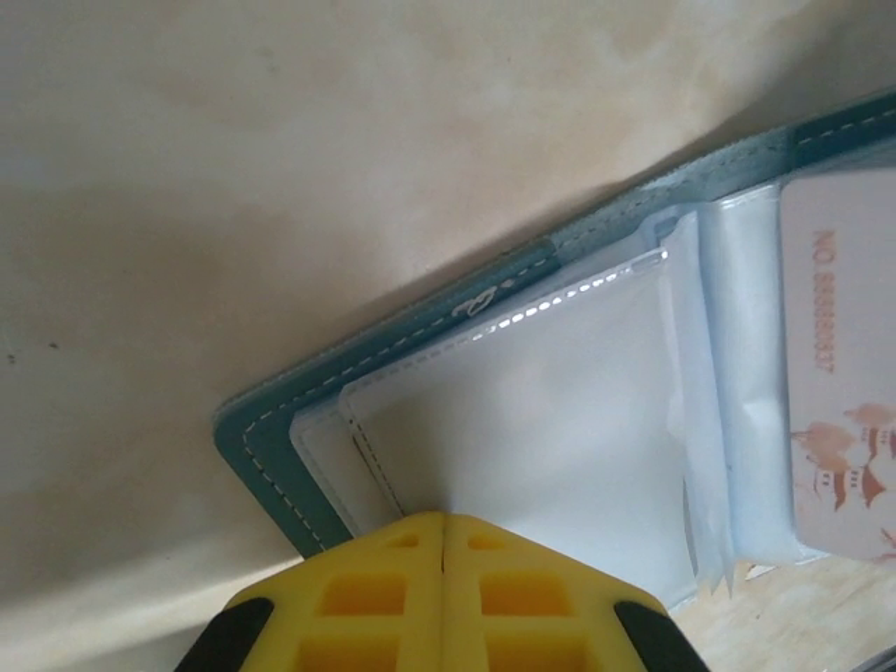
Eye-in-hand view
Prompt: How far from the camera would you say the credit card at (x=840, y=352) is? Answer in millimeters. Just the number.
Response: 84

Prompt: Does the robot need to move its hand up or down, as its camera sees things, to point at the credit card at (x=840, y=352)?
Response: up

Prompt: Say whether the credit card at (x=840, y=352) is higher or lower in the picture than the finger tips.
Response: higher

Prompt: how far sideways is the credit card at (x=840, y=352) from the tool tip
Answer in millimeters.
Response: right: 61

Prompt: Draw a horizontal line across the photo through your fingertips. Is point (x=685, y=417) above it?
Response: yes

